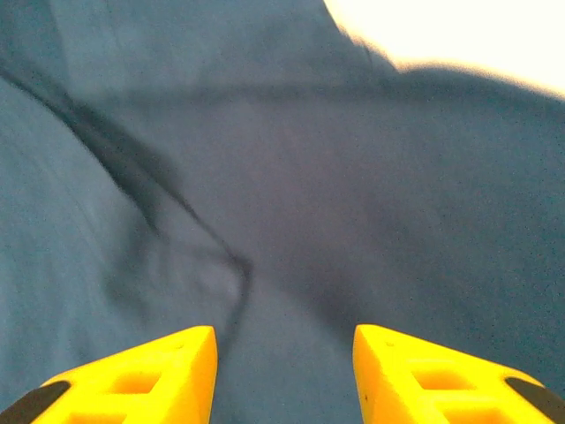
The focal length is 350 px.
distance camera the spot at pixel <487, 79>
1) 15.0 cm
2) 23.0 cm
1
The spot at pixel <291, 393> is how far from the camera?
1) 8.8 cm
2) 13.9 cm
2
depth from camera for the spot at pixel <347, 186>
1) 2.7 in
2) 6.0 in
2
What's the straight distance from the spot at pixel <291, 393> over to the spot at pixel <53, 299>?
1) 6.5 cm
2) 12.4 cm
2
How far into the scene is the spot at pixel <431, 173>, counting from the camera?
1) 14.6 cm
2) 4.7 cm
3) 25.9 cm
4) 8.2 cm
1
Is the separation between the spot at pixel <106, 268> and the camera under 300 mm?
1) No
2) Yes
2
